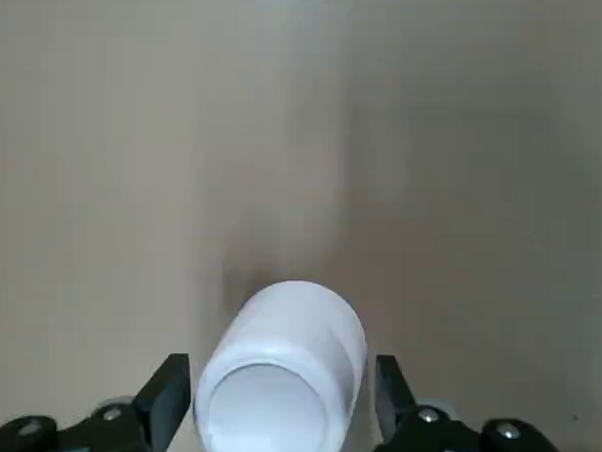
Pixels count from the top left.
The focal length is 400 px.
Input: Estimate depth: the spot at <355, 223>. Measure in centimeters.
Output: 21.3 cm
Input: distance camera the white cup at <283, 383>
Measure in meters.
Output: 0.128 m
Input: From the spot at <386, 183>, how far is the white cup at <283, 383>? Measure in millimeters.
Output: 122 mm
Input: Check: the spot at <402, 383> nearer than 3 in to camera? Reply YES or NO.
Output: NO
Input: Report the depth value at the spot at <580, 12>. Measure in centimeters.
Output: 19.9 cm
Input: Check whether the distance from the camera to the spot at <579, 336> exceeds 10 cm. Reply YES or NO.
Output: YES
